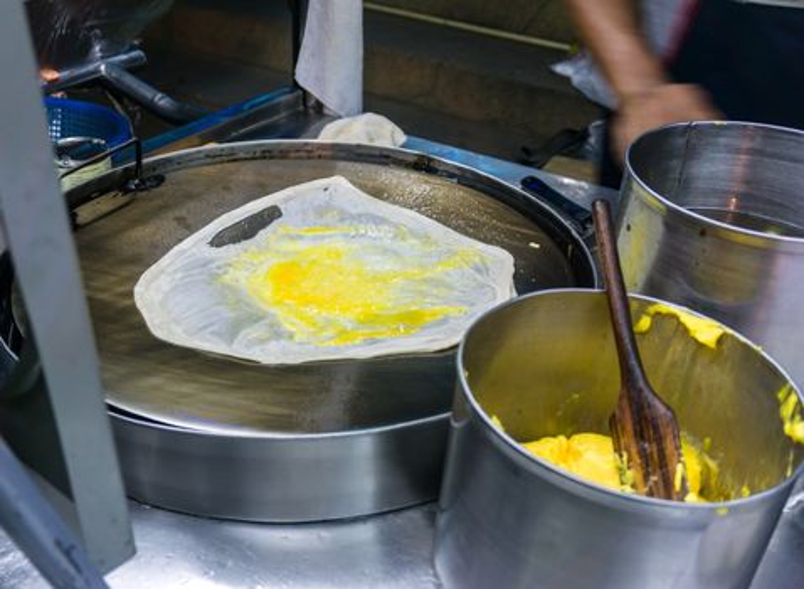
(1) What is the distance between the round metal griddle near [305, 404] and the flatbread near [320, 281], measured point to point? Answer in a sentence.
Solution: A straight line from the round metal griddle near [305, 404] to the flatbread near [320, 281] would be 0.20 m long.
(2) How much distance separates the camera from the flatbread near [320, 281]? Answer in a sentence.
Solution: The depth of the flatbread near [320, 281] is 1.26 m.
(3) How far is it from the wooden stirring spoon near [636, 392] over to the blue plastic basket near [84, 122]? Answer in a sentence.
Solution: The estimated distance from the blue plastic basket near [84, 122] to the wooden stirring spoon near [636, 392] is 1.07 m.
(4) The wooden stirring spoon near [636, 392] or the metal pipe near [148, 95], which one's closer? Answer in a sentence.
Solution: The nearer to the camera, of the metal pipe near [148, 95] and the wooden stirring spoon near [636, 392], is the wooden stirring spoon.
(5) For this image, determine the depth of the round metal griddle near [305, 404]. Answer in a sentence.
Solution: The depth at the round metal griddle near [305, 404] is 1.09 m.
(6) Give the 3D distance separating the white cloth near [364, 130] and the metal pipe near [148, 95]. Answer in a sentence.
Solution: Going straight from the white cloth near [364, 130] to the metal pipe near [148, 95] covers 0.50 m.
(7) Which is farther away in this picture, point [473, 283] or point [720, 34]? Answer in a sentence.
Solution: Of point [473, 283] and point [720, 34], the more distant from the viewpoint is point [720, 34].
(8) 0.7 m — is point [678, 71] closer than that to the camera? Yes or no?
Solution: no
